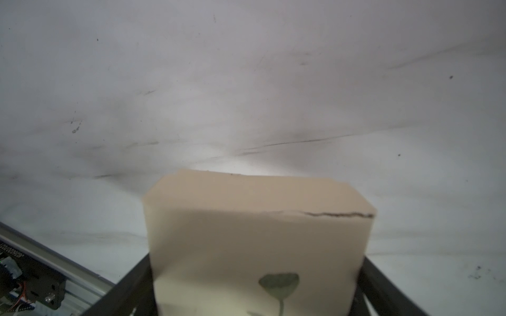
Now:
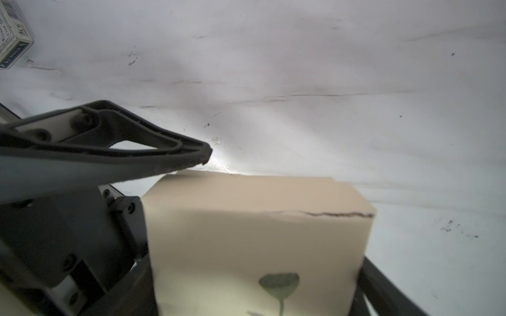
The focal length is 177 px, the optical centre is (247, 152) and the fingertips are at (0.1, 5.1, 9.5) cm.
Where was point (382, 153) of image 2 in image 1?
[383, 198]
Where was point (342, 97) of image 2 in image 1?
[325, 140]
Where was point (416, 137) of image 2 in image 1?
[420, 176]
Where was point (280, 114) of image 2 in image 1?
[255, 168]
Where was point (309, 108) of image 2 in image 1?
[289, 157]
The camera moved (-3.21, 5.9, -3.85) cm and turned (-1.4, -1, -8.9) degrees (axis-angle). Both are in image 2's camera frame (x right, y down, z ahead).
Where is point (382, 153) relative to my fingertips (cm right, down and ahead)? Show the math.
In image 1: (383, 198)
Lens distortion: small
Without the rotation = (383, 198) rotated by (1.4, 1, 8.9) degrees = (378, 215)
Disparity in y = 215 − 153 = 62 px
Pixels from centre = 215 − 152 = 63 px
Depth = (focal length × move down − pixels from centre × move ahead) ÷ disparity = (177 × 5.9 − 63 × (-3.85)) ÷ 62 = (1044.3 − (-242.55)) ÷ 62 = 1286.85 ÷ 62 = 20.8 cm
Right of the camera = (x − centre x) × depth ÷ focal length = (382 − 247) × 20.8 ÷ 177 = 15.9 cm
Down from the camera = (y − centre y) × depth ÷ focal length = (153 − 152) × 20.8 ÷ 177 = 0.1 cm
Offset = (right, down, depth) − fingertips = (15.9, 0.1, 20.8) − (0.1, 5.1, 9.5) = (15.8, -5.0, 11.3) cm
Would the fingertips close on that exact spot? no
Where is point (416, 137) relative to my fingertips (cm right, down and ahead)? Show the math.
In image 1: (420, 176)
Lens distortion: small
Without the rotation = (420, 176) rotated by (1.4, 1, 8.9) degrees = (420, 199)
Disparity in y = 199 − 137 = 62 px
Pixels from centre = 199 − 152 = 47 px
Depth = (focal length × move down − pixels from centre × move ahead) ÷ disparity = (177 × 5.9 − 47 × (-3.85)) ÷ 62 = (1044.3 − (-180.95)) ÷ 62 = 1225.25 ÷ 62 = 19.8 cm
Right of the camera ≈ 18.9 cm
Down from the camera ≈ -1.5 cm
Offset = (right, down, depth) − fingertips = (18.9, -1.5, 19.8) − (0.1, 5.1, 9.5) = (18.8, -6.6, 10.3) cm
Would the fingertips close on that exact spot? no
